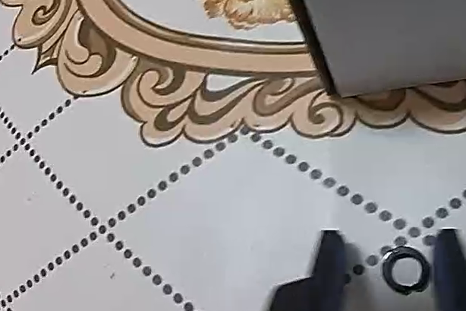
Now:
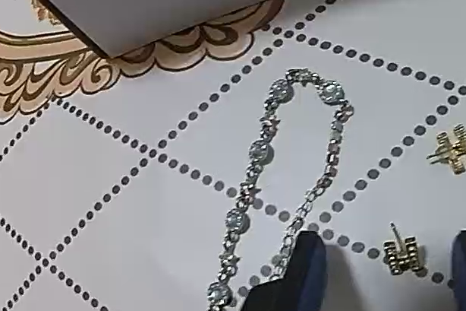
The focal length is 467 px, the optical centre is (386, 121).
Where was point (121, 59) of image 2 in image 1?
[356, 101]
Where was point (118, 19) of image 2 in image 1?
[384, 60]
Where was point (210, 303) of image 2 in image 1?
out of view
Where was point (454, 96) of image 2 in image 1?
out of view
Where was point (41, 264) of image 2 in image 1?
out of view
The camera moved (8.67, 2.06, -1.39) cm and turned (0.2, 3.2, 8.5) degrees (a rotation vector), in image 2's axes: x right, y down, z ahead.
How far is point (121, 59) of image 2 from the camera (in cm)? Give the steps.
Same point in image 1: (356, 101)
Lens distortion: too large to triangulate
Estimated depth ≈ 16.4 cm
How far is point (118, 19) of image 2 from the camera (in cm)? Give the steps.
Same point in image 1: (384, 60)
Lens distortion: too large to triangulate
Estimated depth ≈ 14.6 cm
